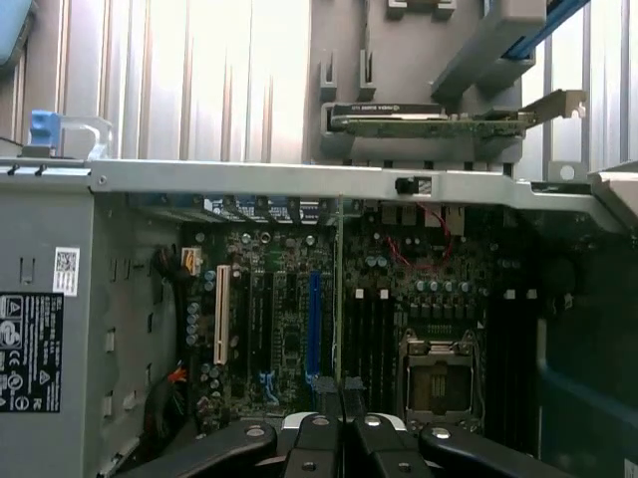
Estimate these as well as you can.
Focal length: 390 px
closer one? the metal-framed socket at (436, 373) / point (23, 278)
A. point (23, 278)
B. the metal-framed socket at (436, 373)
A
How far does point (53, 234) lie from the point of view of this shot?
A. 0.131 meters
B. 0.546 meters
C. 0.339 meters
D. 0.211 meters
D
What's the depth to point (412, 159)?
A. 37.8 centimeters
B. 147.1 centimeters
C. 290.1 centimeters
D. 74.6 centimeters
A
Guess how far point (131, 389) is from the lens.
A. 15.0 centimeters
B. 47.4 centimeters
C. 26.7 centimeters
C
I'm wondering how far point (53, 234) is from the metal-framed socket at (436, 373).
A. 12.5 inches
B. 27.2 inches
A
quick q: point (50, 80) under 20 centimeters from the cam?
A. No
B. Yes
A
